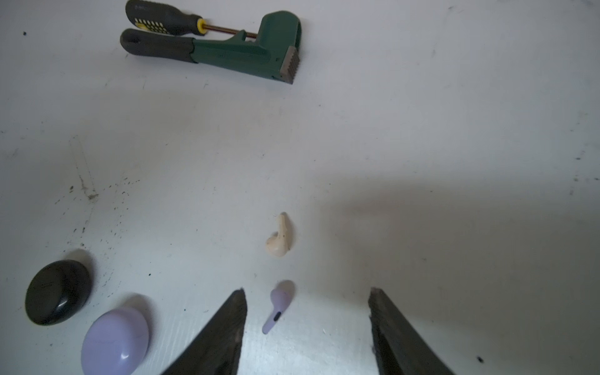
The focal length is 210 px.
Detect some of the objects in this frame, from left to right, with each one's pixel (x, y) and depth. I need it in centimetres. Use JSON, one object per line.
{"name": "purple round object", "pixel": [116, 343], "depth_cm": 15.9}
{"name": "black yellow screwdriver", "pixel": [164, 18], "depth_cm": 23.6}
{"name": "beige clay piece", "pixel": [277, 245], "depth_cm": 17.6}
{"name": "small purple spoon", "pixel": [281, 300], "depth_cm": 16.5}

